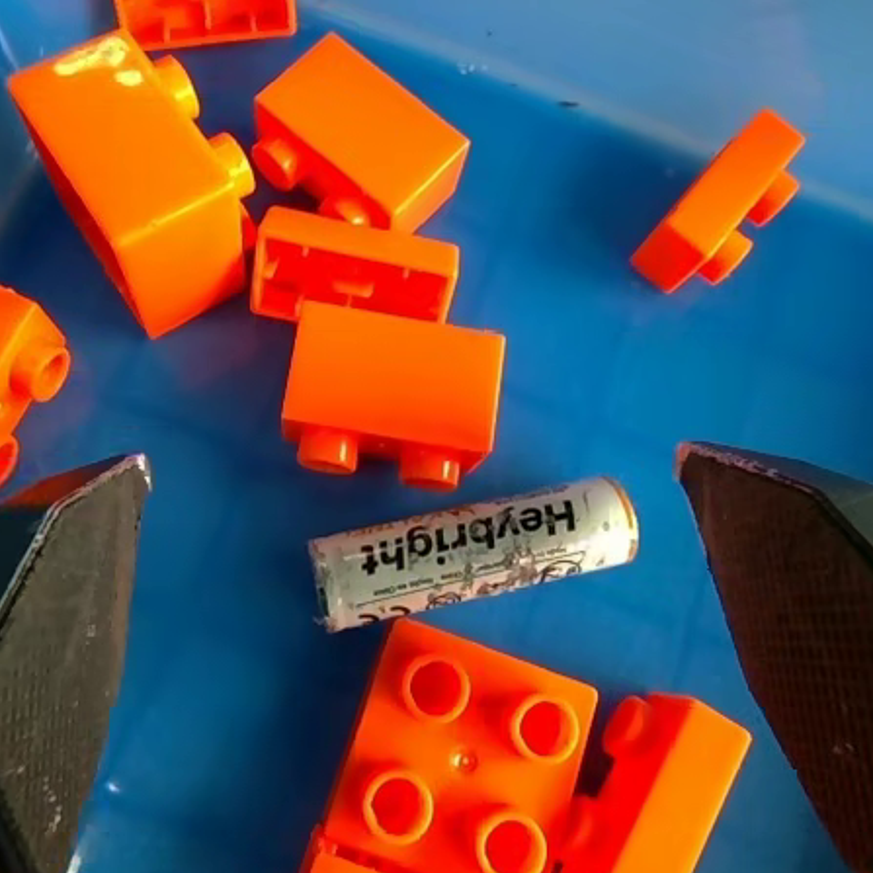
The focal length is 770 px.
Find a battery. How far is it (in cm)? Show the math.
Position in the image: (473, 551)
Opposite edges: (317, 587), (635, 514)
Size in the image = sqrt((635 - 317)^2 + (587 - 514)^2) = 326 px
Physical size: about 4.8 cm
Distance from the camera = focal length * physical size / size in the image = 770 * 4.8 / 326 = 11.3 cm
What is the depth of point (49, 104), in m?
0.109
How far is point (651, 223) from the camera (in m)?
0.142
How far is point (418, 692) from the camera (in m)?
0.108
